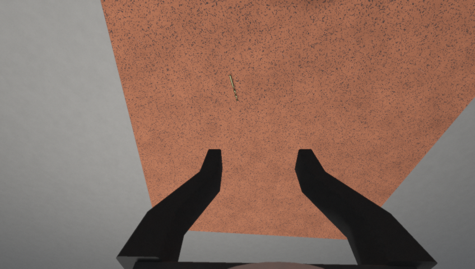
the drill bit left-right relation to gripper: left
closer object to fingertips the spot at pixel column 170, row 151 vs the spot at pixel column 147, row 40: spot at pixel column 147, row 40
TCP approach distance the drill bit (inches): 11.6
the spot at pixel column 419, row 18 forward offset from the gripper tips along the approach axis (inches): 12.0
the spot at pixel column 419, row 18 left-right relation to gripper: right
